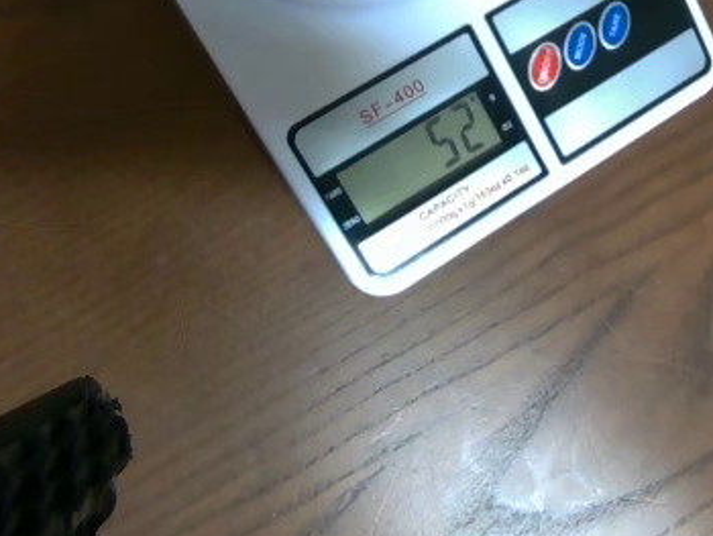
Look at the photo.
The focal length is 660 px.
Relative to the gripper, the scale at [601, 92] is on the right.
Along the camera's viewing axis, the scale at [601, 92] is 8.8 in out.
